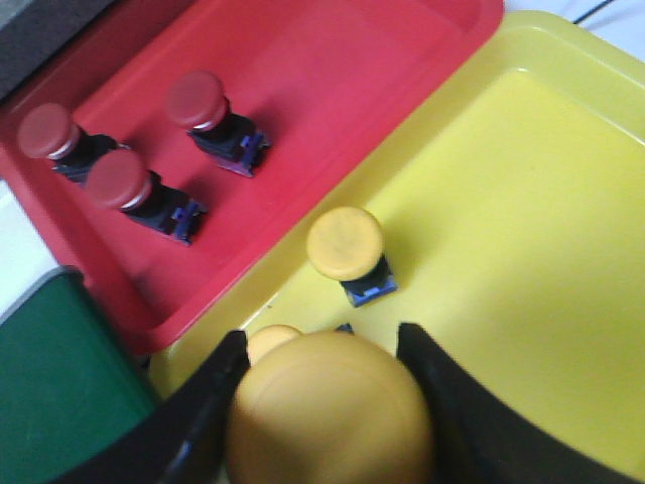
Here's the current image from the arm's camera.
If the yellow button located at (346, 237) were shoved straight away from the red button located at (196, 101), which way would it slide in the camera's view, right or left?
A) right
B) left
A
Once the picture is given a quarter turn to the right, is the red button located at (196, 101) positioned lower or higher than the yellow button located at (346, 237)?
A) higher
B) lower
A
